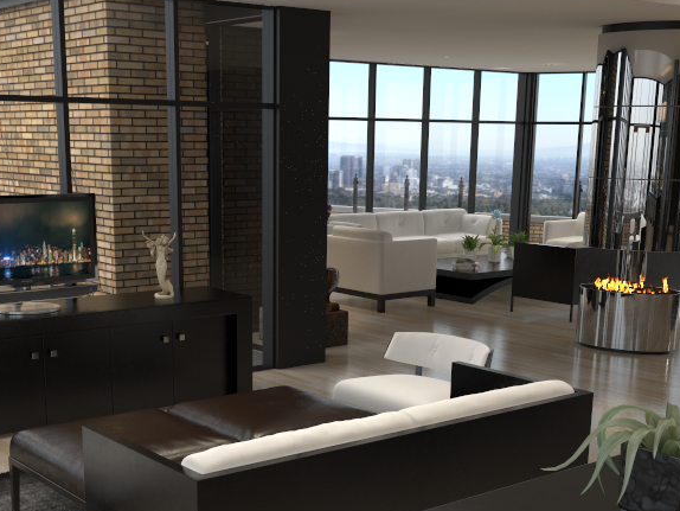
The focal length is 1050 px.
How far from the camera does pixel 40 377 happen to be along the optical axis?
6.37m

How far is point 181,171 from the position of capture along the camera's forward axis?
304 inches

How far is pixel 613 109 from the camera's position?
914cm

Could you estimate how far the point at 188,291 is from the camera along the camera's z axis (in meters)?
7.44

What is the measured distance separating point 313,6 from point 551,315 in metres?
4.63

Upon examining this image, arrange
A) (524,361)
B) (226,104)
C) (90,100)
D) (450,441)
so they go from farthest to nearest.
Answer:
(524,361) > (226,104) > (90,100) > (450,441)

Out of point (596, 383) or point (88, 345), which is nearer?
point (88, 345)

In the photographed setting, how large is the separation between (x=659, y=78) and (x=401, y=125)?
19.1 ft

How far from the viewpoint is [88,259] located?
6.76 metres

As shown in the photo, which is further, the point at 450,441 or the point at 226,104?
the point at 226,104

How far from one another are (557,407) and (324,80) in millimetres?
4554

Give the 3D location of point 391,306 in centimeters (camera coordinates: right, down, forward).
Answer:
(57, 57, 1162)

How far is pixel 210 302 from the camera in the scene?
7.03 m

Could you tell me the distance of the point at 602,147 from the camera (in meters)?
9.25

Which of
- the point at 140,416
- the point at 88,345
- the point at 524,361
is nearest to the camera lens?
the point at 140,416

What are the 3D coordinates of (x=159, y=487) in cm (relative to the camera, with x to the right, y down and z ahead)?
(-61, 78, 344)

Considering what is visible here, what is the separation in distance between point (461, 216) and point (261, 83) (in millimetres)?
7156

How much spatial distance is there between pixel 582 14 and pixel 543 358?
8.99ft

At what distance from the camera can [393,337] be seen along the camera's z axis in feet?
20.8

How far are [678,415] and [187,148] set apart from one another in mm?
5979

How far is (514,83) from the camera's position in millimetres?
15816

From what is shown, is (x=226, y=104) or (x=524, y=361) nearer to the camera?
(x=226, y=104)

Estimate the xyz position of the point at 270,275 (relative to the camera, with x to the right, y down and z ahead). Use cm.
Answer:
(-55, 16, 829)
